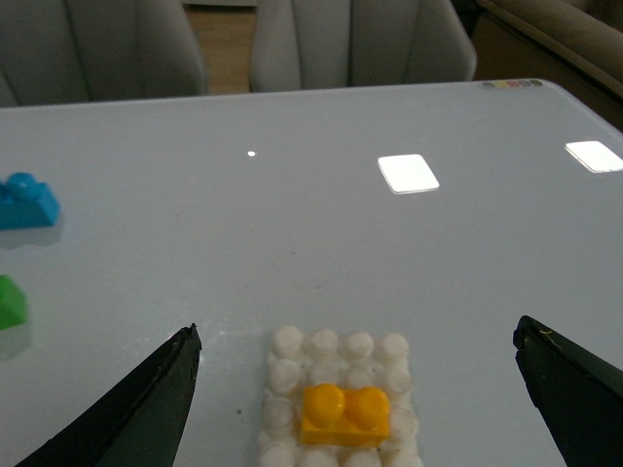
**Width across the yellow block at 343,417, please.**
About 3.8 centimetres, judging by the image.

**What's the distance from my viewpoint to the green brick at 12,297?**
Looks like 34.1 centimetres.

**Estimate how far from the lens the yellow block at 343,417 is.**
Roughly 27.6 centimetres from the viewpoint.

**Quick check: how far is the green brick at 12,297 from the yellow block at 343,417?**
Around 30.5 centimetres, point to point.

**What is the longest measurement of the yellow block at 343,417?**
Around 6.0 centimetres long.

